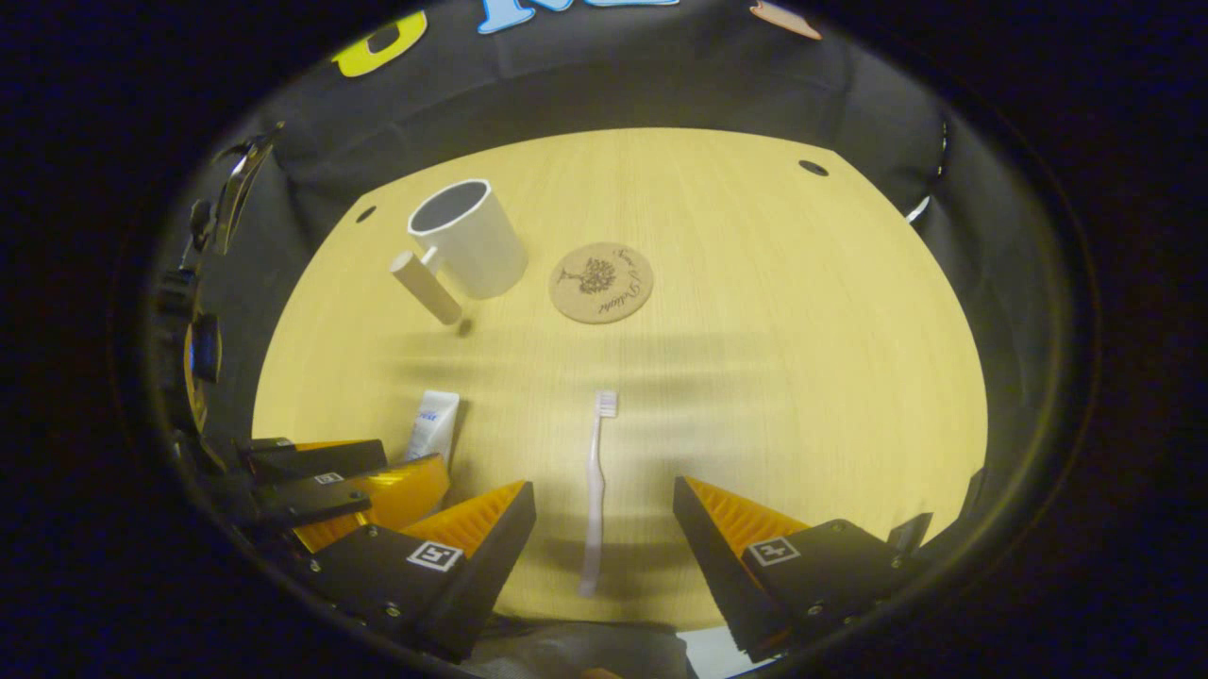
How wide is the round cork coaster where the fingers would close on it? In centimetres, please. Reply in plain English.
Close to 9.1 cm.
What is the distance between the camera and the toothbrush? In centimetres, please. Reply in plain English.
Estimated at 21.5 cm.
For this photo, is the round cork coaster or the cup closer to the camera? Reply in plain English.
The cup is nearer the lens.
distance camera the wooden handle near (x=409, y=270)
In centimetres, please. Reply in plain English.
16.4 cm from the camera.
